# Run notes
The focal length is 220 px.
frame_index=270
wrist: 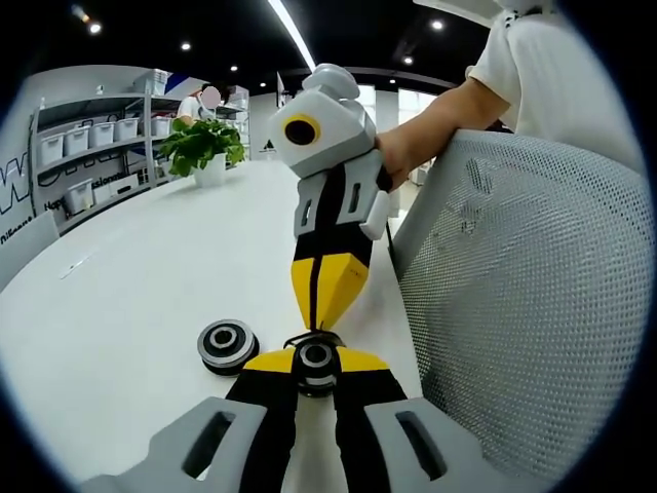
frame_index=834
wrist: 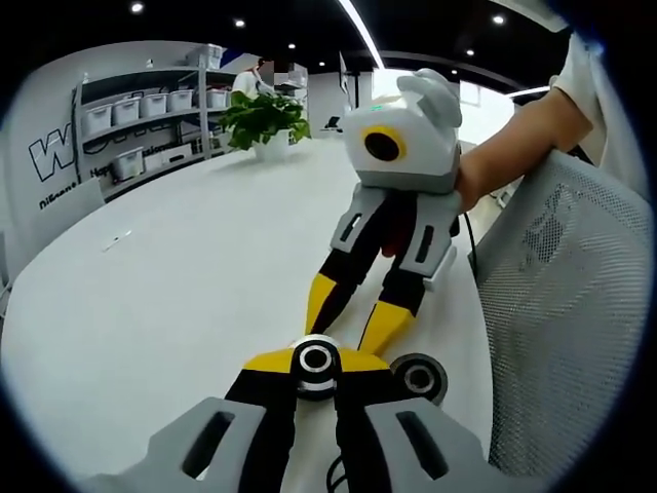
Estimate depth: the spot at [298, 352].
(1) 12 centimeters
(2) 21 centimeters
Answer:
(1) 12 centimeters
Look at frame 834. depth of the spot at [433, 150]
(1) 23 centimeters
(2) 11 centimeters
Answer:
(2) 11 centimeters
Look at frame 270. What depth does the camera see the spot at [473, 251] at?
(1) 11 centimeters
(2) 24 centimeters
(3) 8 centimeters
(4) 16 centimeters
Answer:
(4) 16 centimeters
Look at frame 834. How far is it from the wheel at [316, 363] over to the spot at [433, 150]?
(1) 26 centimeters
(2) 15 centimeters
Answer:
(2) 15 centimeters
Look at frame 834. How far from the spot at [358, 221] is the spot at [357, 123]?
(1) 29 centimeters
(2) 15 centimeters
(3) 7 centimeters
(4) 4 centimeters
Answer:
(3) 7 centimeters
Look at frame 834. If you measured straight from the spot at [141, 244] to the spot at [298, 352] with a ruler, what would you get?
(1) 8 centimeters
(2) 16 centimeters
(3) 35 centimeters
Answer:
(3) 35 centimeters
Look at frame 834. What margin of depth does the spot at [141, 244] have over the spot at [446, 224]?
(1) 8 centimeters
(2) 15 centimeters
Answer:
(2) 15 centimeters
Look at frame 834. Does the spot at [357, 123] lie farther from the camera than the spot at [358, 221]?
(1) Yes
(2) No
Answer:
(2) No
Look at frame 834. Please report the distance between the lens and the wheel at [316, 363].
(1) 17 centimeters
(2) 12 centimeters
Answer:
(2) 12 centimeters
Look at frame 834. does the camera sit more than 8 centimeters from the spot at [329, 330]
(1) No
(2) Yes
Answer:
(2) Yes
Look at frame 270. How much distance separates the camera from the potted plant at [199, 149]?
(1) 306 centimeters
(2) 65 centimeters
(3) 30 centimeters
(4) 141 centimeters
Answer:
(2) 65 centimeters
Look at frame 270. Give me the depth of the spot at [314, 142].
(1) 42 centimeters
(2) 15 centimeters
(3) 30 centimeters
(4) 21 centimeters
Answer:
(2) 15 centimeters
